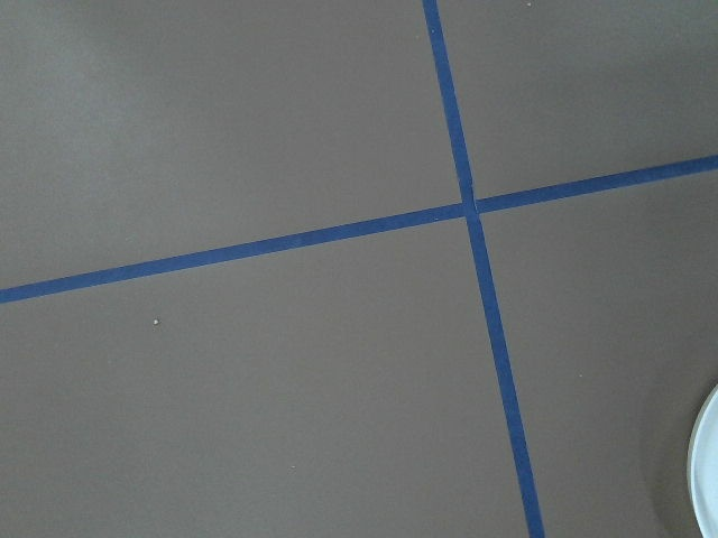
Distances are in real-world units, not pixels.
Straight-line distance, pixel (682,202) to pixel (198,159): 13.4 in.
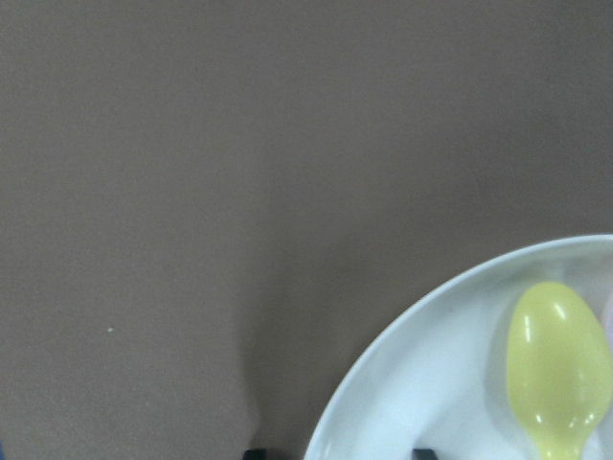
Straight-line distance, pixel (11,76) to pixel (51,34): 0.7 in.
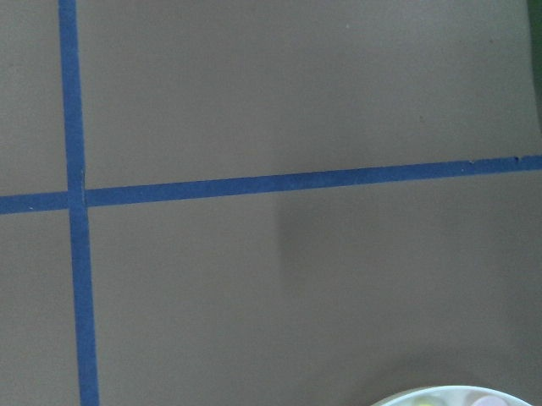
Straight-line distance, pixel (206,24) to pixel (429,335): 9.1 in.
